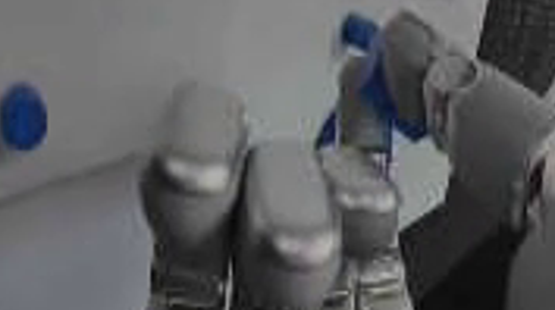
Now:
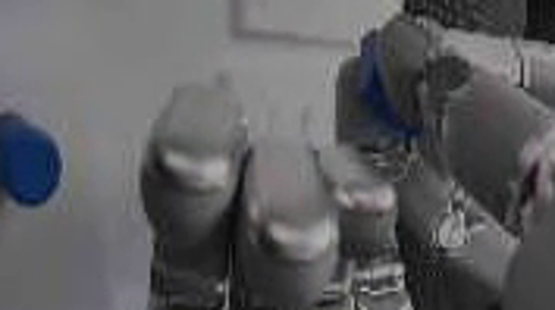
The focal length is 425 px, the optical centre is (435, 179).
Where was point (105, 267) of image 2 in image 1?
[226, 0]
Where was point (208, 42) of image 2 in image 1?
out of view
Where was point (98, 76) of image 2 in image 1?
out of view
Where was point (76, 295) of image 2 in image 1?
[194, 20]
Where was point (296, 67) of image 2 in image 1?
out of view
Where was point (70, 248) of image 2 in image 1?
out of view
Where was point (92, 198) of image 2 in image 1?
out of view
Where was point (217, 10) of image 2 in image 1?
out of view
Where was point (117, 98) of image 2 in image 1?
out of view
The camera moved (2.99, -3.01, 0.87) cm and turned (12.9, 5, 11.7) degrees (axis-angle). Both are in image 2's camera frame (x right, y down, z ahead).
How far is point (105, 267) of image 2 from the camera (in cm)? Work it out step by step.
Match in image 1: (226, 0)
Lens distortion: too large to triangulate
Estimated depth ~ 13.1 cm
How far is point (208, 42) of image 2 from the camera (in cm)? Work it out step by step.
Match in image 1: out of view, so can't triangulate
Estimated depth ~ 16.6 cm
